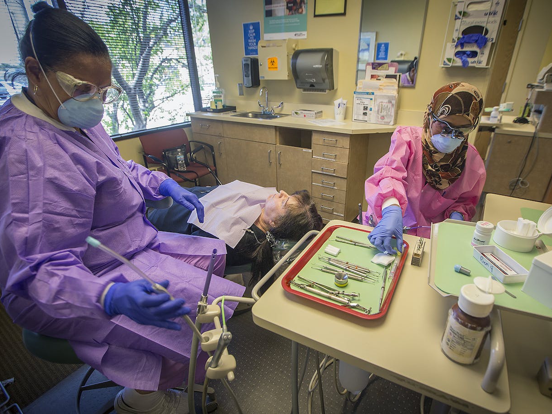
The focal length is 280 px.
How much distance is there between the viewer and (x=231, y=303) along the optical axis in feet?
3.86

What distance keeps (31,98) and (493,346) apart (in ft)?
4.83

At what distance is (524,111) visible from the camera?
281 centimetres

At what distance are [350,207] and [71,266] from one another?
2374 millimetres

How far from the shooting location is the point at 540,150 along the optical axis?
2.13 metres

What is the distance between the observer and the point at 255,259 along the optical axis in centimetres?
157

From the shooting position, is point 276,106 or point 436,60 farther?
point 276,106

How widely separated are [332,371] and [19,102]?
5.66 ft

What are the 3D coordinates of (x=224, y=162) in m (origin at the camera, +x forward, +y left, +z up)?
(3.47, 0.61, 0.54)

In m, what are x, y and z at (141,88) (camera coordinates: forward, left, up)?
(3.22, 1.47, 1.31)

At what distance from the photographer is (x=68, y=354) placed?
0.99 metres

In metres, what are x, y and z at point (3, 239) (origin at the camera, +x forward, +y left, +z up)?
(0.82, 0.74, -0.09)

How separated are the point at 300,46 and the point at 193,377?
123 inches

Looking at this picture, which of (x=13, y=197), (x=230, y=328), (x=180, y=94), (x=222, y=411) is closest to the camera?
(x=13, y=197)

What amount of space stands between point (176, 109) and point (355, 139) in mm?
2344

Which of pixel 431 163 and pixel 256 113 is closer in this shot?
pixel 431 163

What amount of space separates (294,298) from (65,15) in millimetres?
1102

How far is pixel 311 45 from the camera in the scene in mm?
2930

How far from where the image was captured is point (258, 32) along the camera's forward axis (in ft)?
10.5

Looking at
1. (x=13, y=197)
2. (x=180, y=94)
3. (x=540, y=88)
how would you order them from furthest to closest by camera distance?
(x=180, y=94) → (x=540, y=88) → (x=13, y=197)

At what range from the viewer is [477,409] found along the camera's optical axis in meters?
0.54

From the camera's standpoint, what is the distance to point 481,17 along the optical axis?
2.10 metres

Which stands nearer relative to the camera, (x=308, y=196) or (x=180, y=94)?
(x=308, y=196)
